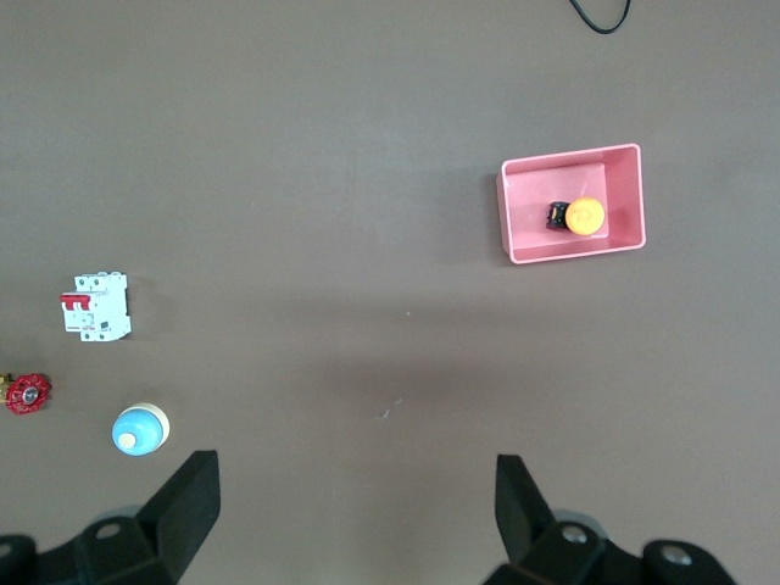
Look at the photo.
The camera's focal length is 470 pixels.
- the button at pixel (584, 216) offset from fingertips: 20.8 cm right, then 10.2 cm up, then 32.6 cm forward
- tool-frame planar gripper move to the box at pixel (524, 249): 17.2 cm right, then 6.7 cm up
